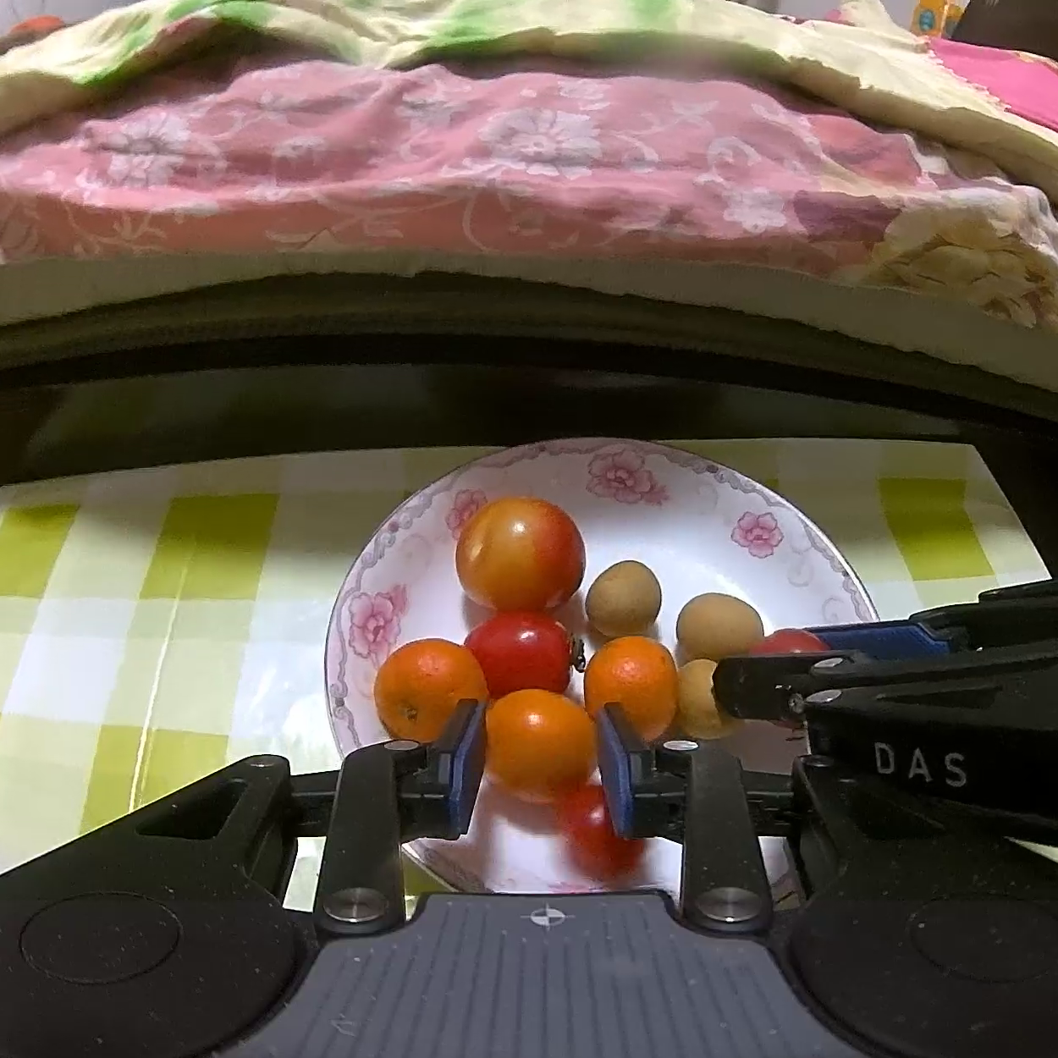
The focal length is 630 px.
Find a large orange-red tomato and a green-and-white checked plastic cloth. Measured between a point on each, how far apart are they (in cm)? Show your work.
Large orange-red tomato: pixel (522, 552), depth ≈ 20.1 cm
Green-and-white checked plastic cloth: pixel (118, 636), depth ≈ 21.2 cm
Difference in the image plane ≈ 16.9 cm
Depth difference = 21.2 − 20.1 = 1.1 cm
Total distance = √(difference in the image plane² + depth difference²) = √(16.9² + 1.1²) = 16.9 cm
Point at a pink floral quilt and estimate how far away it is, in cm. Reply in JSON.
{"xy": [268, 151], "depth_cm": 17.7}
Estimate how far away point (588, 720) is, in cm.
17.7
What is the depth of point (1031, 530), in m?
0.298
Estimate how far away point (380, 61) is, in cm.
19.8
